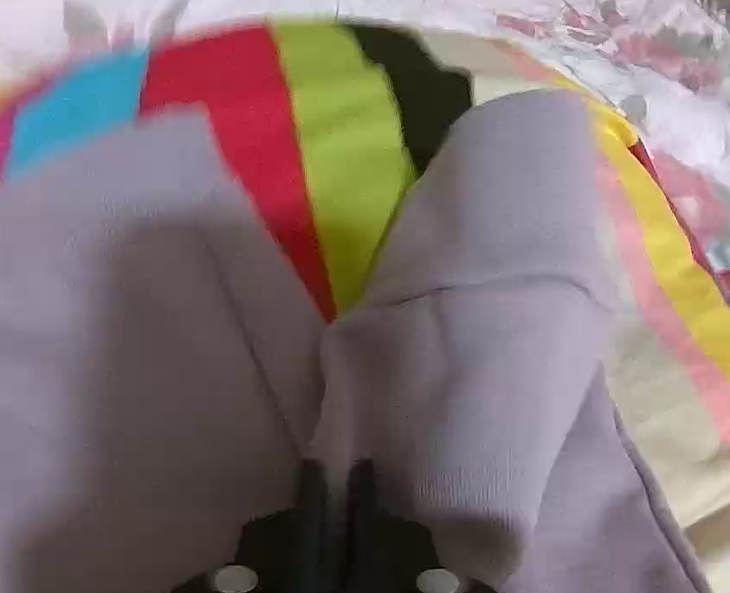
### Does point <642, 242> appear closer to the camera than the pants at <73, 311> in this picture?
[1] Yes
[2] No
[2] No

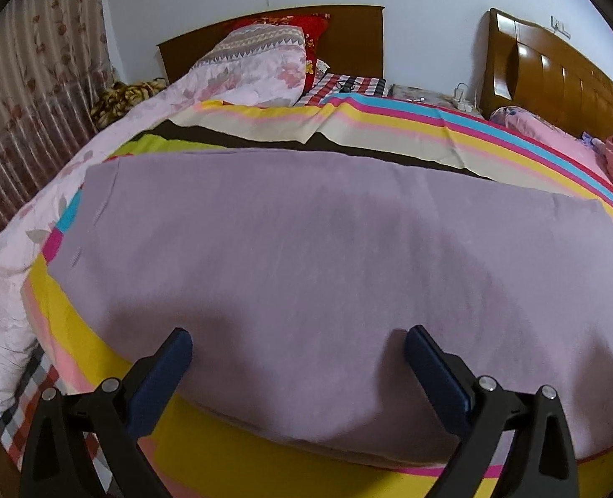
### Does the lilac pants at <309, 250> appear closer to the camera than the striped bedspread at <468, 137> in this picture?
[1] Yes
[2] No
[1] Yes

